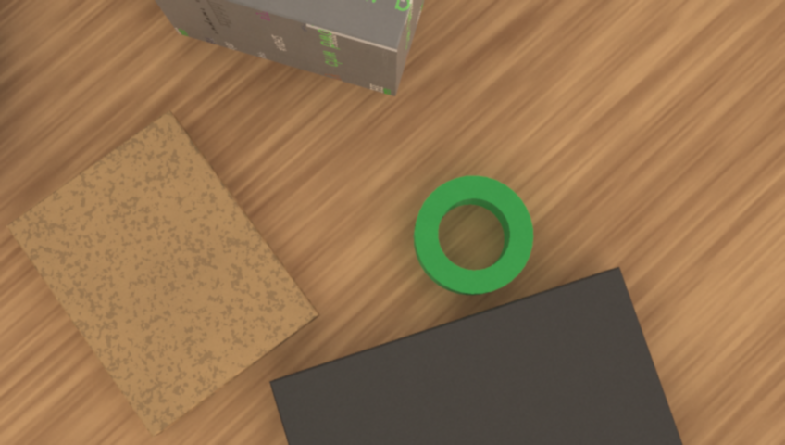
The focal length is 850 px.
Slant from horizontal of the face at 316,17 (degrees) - 0°
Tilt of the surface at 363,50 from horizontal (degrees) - 90°
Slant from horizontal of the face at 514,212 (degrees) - 0°
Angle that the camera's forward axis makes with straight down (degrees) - 7°
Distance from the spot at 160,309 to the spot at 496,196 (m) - 0.157 metres
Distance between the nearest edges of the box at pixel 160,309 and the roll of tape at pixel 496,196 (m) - 0.051 metres
